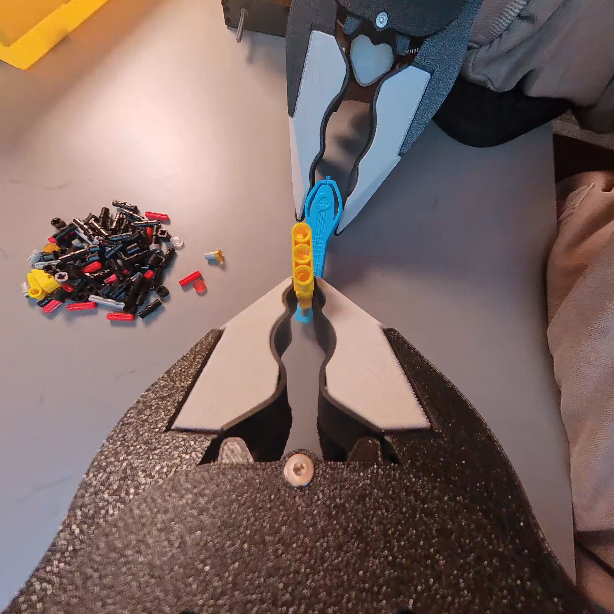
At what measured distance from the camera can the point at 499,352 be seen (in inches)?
7.74

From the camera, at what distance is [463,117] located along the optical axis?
0.778ft

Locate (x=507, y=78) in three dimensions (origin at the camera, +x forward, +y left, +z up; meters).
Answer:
(0.226, -0.176, 0.200)

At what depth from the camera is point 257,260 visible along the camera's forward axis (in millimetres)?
197

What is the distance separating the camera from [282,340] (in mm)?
103

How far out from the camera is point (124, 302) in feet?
0.567

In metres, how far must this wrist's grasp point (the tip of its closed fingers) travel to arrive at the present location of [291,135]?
0.098

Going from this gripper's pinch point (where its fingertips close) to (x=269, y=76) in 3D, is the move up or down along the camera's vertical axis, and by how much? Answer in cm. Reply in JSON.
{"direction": "up", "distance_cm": 20.4}

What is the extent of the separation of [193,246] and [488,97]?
0.972 ft

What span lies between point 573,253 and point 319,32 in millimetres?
231

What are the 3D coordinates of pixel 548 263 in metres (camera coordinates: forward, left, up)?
(0.209, -0.196, 0.035)

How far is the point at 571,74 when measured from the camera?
21.9 centimetres

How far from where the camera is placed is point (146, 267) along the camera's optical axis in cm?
18.2

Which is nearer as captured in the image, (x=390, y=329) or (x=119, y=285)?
(x=390, y=329)

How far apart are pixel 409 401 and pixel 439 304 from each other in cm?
15.5

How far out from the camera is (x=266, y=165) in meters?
0.219

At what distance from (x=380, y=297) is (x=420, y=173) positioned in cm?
12.7

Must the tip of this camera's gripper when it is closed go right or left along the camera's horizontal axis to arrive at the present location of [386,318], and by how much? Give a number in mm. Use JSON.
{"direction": "right", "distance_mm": 60}

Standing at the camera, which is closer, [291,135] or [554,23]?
[291,135]

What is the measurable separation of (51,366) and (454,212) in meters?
0.323

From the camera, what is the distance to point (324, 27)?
139 mm

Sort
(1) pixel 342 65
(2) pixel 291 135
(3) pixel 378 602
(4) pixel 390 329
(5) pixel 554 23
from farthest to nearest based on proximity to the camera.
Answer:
(5) pixel 554 23 → (2) pixel 291 135 → (1) pixel 342 65 → (4) pixel 390 329 → (3) pixel 378 602

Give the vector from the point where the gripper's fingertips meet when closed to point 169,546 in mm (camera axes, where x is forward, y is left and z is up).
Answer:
(-110, 22, -54)

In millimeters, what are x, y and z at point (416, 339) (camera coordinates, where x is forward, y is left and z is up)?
(193, -82, -24)

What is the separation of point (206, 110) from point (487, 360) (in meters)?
0.312

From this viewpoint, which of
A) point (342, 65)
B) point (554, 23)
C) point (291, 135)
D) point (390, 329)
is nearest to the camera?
point (390, 329)

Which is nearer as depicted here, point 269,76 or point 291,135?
point 291,135
